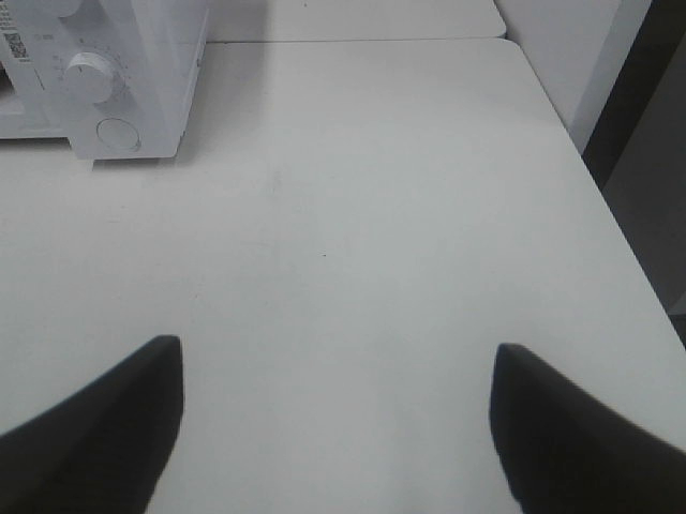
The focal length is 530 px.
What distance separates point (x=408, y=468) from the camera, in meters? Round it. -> About 0.33 m
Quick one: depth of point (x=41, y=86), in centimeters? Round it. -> About 44 cm
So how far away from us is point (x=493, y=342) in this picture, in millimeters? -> About 382 mm
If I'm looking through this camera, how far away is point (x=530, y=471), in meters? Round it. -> About 0.10 m
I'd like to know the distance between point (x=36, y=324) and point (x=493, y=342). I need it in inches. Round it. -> About 13 in
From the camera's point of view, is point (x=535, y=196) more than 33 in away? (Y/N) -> N
